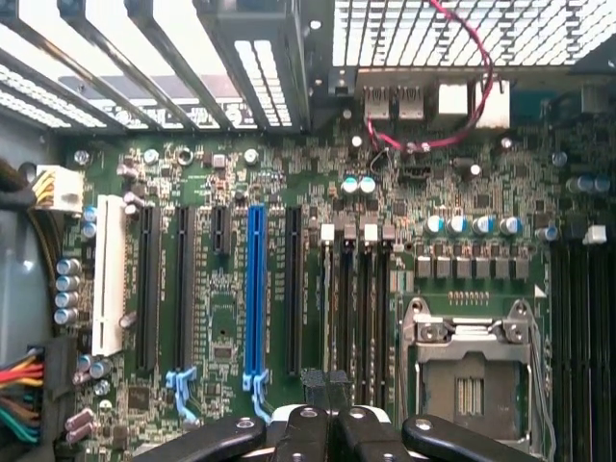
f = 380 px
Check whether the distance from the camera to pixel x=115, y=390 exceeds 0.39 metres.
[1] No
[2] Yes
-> 1
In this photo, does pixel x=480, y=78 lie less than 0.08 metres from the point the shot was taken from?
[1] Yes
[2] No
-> 2
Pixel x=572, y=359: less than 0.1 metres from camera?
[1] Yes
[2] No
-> 2
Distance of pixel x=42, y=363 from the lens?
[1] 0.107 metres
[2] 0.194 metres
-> 2
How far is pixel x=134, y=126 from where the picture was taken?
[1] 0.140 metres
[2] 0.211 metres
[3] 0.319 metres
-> 2
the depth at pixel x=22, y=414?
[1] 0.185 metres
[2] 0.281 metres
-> 1
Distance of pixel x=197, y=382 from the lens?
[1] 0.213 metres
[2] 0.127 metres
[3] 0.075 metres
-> 1
